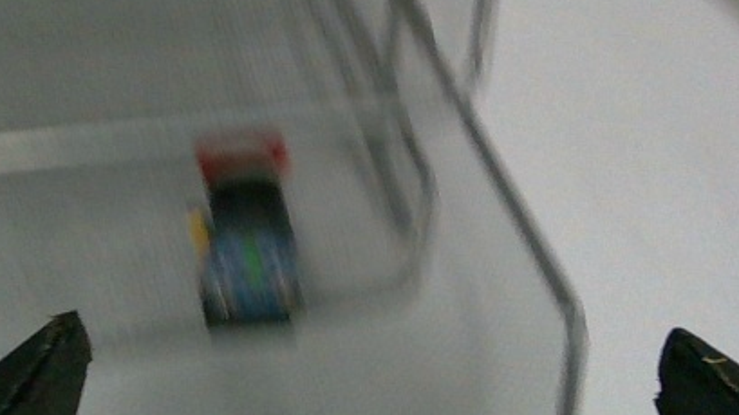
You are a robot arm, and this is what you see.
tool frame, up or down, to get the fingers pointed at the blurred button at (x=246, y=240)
down
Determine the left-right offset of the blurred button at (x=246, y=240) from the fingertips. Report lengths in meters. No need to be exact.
0.03 meters to the left
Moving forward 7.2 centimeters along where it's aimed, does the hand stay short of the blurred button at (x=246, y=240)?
yes
